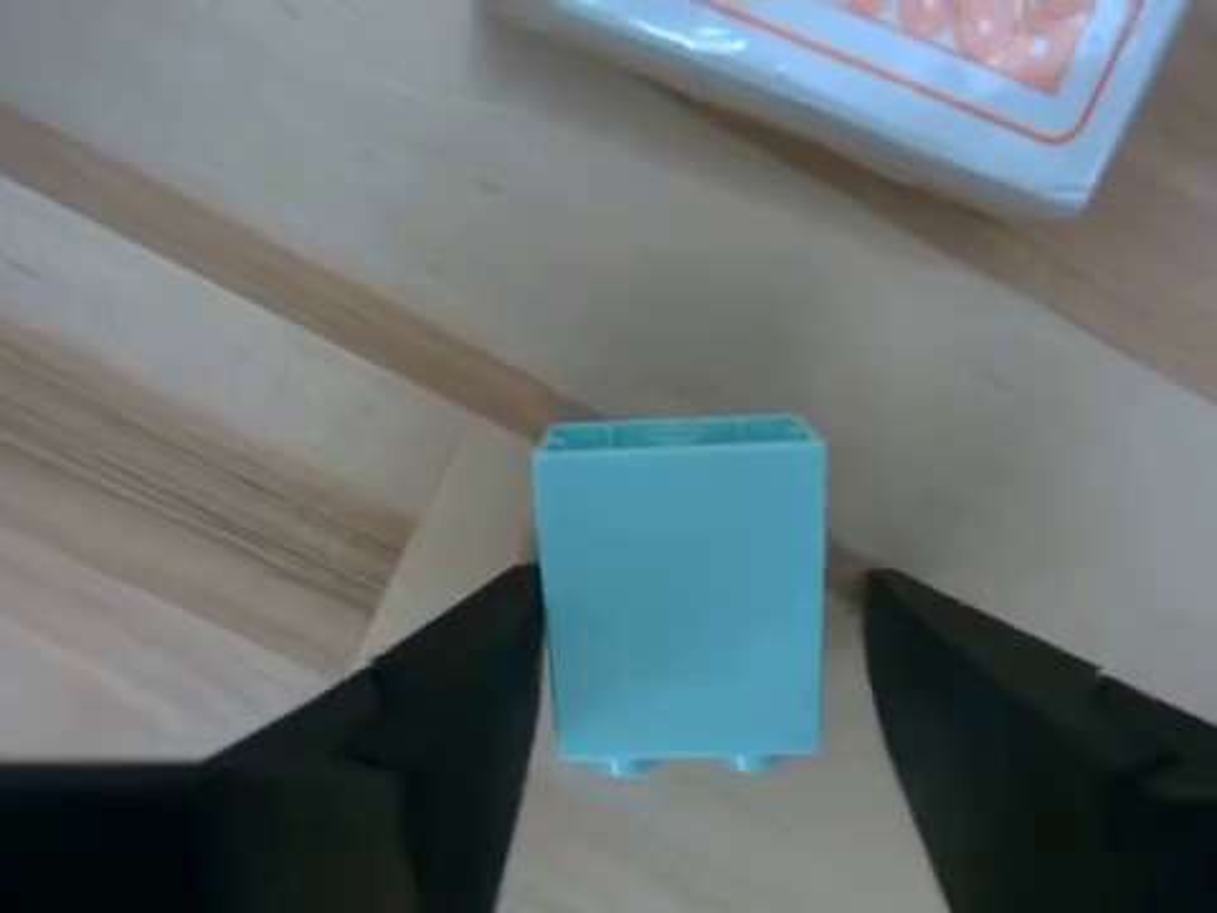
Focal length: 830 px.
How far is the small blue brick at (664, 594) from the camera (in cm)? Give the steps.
True size ≈ 3.0 cm
Edges: (546, 597), (822, 591)
Apparent size = √((822 - 546)² + (597 - 591)²) = 276 px
Distance = focal length · true size / apparent size = 830 · 3.0 / 276 = 9.0 cm
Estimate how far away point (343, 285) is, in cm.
9.6
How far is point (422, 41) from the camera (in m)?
0.089
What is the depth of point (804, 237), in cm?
9.3
